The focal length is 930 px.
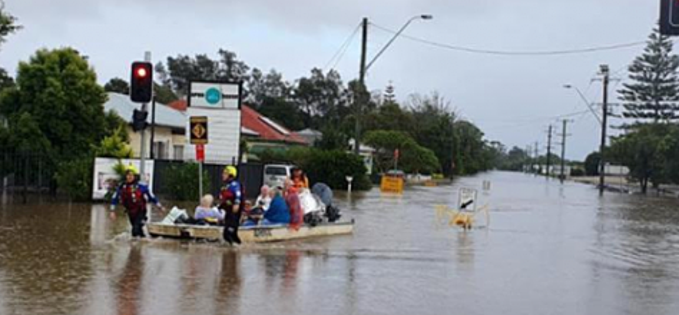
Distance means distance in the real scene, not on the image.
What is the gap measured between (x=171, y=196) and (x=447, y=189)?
30933 mm

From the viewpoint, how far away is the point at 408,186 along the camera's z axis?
212 feet

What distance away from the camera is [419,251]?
1722 centimetres

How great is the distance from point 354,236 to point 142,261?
21.5 feet

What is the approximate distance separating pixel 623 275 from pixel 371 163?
58.6m

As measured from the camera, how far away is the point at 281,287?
1194cm

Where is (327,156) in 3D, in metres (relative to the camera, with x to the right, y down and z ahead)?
(-0.64, -0.03, 49.04)

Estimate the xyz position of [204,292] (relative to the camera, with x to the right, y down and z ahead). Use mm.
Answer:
(-1629, 1629, 11210)

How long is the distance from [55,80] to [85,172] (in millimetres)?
5284

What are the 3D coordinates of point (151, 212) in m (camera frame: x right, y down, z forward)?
(-4.98, 1.46, 24.67)

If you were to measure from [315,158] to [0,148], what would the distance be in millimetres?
19366

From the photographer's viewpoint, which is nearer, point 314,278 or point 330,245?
point 314,278

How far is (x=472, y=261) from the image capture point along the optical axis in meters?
15.9

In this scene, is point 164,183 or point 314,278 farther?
point 164,183

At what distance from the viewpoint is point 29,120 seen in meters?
32.0

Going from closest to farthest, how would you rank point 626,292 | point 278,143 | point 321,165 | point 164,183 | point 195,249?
point 626,292 → point 195,249 → point 164,183 → point 321,165 → point 278,143

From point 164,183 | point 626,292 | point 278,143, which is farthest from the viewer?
point 278,143

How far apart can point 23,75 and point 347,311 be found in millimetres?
25625

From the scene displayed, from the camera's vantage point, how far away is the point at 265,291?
37.8 ft

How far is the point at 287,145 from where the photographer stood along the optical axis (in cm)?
6459

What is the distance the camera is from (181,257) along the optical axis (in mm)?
14634

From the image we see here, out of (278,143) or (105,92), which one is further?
(278,143)

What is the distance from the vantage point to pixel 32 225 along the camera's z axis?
1966cm
